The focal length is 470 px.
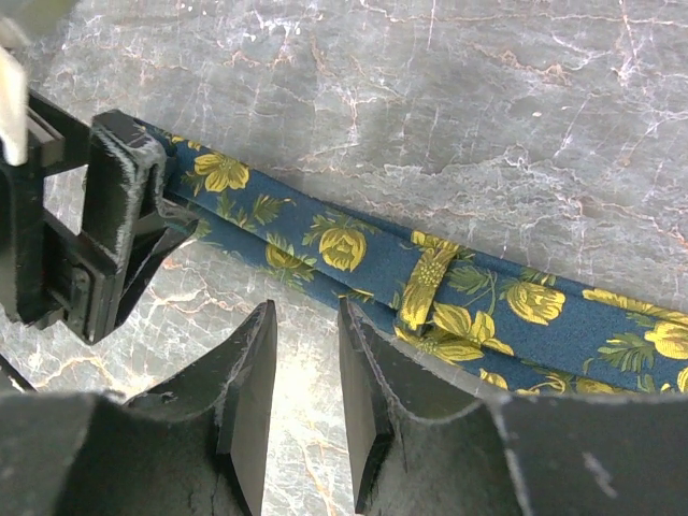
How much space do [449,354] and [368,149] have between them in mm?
116

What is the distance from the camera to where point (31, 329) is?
326mm

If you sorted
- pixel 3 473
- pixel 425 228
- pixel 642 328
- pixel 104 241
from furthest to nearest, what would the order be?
1. pixel 425 228
2. pixel 642 328
3. pixel 104 241
4. pixel 3 473

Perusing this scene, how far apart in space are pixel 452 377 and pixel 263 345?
144mm

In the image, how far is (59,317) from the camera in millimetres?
178

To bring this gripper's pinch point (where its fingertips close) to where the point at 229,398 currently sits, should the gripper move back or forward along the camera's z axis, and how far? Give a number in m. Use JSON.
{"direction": "back", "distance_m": 0.075}

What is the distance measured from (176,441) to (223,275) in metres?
0.241

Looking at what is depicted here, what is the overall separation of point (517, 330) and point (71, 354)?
0.940 feet

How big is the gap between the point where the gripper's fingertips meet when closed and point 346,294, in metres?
0.091

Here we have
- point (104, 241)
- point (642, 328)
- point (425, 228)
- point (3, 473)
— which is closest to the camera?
point (3, 473)

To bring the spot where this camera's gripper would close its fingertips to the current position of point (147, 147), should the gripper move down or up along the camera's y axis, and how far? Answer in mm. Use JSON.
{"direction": "up", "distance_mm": 50}

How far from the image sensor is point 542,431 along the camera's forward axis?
3.3 centimetres

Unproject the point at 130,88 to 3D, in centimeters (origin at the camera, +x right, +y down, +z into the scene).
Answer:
(-15.2, -12.1, 32.0)

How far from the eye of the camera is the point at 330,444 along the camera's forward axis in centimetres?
24.4

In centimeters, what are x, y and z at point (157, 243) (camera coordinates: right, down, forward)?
(-8.5, -0.7, 20.7)

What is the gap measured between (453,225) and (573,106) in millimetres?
77

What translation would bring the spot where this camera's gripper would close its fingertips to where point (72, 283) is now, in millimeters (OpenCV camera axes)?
(-90, -8, 18)

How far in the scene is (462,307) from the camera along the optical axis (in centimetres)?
21.6

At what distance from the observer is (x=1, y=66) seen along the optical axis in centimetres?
10.3

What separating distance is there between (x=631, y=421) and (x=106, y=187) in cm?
14.7

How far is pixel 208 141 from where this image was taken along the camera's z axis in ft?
0.959

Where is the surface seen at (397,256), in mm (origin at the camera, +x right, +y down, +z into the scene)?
(26, -1, 230)

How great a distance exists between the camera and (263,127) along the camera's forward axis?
28.0 cm

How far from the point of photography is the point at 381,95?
0.846 feet

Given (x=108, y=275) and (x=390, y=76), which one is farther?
(x=390, y=76)

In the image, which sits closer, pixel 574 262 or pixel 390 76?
pixel 574 262

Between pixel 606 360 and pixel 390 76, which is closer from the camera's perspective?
pixel 606 360
